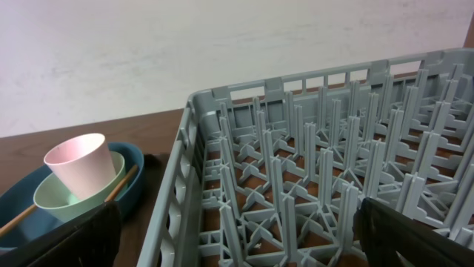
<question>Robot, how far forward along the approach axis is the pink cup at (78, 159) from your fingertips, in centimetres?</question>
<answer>18.8</answer>
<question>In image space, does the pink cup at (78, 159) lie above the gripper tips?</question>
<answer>yes</answer>
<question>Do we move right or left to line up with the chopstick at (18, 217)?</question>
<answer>left</answer>
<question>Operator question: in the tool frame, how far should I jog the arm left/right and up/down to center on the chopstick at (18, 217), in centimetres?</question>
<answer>left: 26.6; down: 14.6</answer>
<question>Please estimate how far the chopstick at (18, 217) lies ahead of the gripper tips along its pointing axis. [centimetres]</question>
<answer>14.9</answer>
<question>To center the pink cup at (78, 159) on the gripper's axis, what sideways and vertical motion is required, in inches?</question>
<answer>left: 7.9; down: 3.4</answer>
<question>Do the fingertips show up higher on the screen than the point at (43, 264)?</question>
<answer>yes</answer>
